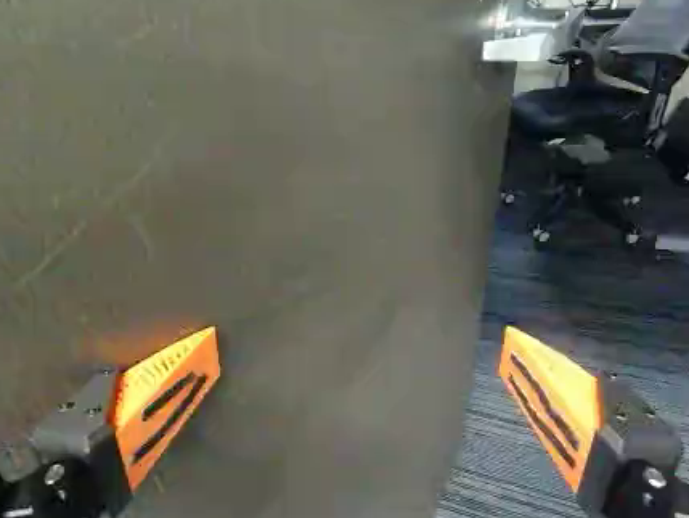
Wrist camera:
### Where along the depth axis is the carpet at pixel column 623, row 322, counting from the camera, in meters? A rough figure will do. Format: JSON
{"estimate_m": 1.3}

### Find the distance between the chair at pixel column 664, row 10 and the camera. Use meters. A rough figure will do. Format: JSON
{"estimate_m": 1.4}

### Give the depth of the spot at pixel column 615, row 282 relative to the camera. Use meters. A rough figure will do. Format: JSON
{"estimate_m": 1.4}

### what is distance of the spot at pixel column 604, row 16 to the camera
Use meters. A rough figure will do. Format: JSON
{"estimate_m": 2.0}

